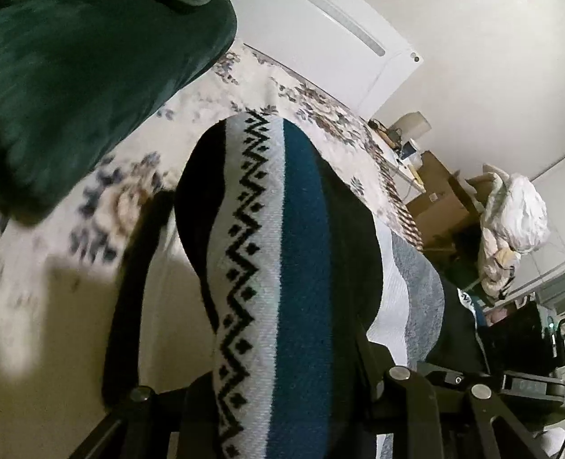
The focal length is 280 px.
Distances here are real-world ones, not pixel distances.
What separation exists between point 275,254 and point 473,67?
5.650 feet

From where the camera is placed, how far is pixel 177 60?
1.178 feet

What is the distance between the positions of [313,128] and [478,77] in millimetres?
1231

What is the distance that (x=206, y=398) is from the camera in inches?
2.64

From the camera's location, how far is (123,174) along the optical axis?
0.318m

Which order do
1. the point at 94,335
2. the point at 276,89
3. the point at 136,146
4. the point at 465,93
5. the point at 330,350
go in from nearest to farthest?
the point at 330,350, the point at 94,335, the point at 136,146, the point at 276,89, the point at 465,93

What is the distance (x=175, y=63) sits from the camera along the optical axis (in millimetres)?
357

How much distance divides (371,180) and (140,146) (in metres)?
0.668

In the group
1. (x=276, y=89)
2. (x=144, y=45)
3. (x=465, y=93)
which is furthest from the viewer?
(x=465, y=93)

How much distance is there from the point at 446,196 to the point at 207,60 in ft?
4.713

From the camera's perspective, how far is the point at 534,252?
5.341ft

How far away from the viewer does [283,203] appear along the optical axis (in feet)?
0.266

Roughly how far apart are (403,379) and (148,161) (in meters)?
0.395

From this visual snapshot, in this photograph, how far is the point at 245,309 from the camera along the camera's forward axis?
6.9 cm

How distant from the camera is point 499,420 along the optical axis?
0.044m

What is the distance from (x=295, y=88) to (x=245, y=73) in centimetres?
25.1

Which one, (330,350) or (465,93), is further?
(465,93)

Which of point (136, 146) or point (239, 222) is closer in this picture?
point (239, 222)

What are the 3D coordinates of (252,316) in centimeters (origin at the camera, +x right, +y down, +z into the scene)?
(-0.8, 2.2, 6.8)

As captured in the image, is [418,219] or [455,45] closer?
[455,45]

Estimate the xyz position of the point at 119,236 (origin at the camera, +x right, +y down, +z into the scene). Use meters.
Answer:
(-0.190, 0.005, 0.278)

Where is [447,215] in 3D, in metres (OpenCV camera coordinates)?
(1.010, -0.104, 1.476)

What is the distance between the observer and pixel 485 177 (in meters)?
1.411
